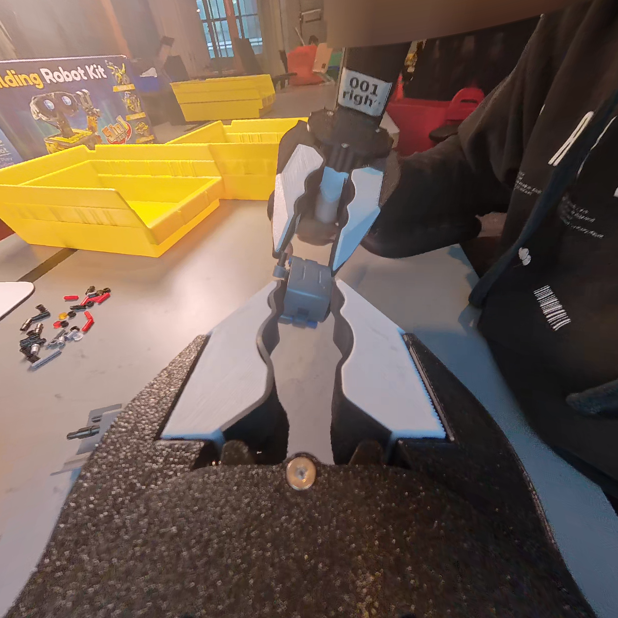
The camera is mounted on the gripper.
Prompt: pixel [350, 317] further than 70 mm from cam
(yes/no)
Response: Yes

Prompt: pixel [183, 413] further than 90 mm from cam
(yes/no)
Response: No

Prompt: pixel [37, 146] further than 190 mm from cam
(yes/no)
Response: Yes

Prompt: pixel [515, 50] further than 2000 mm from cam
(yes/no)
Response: No

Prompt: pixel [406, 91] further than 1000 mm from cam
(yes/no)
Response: Yes

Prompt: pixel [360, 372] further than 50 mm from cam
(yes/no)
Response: Yes

